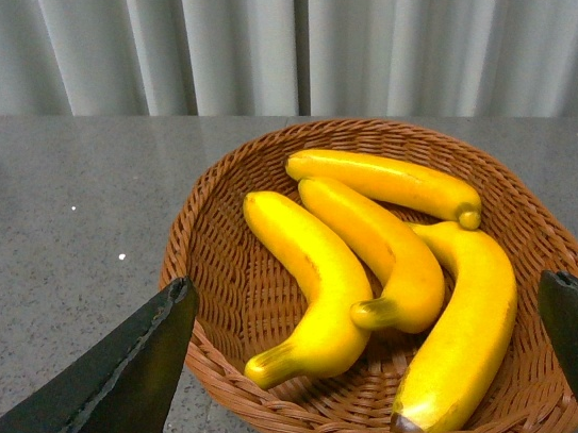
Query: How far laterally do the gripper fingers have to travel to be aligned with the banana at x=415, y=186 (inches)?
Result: The off-center distance of the banana at x=415, y=186 from the gripper centerline is 2.9 in right.
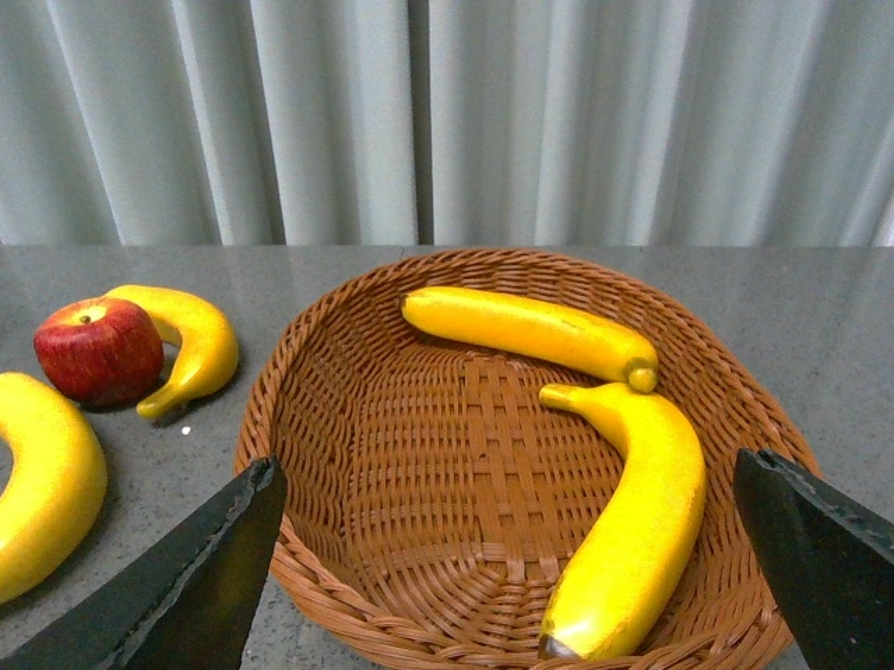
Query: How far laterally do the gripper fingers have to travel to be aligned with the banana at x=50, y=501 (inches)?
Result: The off-center distance of the banana at x=50, y=501 from the gripper centerline is 7.7 in left.
